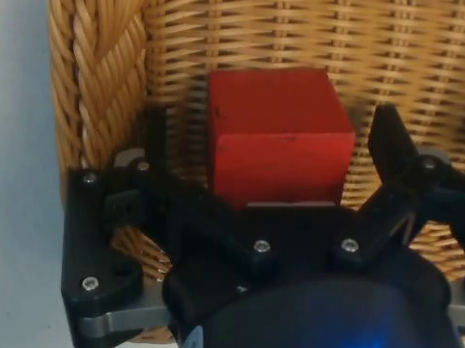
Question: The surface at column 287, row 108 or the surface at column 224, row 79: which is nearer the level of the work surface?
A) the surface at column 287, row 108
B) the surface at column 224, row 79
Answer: B)

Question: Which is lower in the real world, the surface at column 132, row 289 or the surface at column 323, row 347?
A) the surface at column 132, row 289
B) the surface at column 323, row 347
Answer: A)

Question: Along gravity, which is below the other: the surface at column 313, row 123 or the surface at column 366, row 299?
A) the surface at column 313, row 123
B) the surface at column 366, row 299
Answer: A)

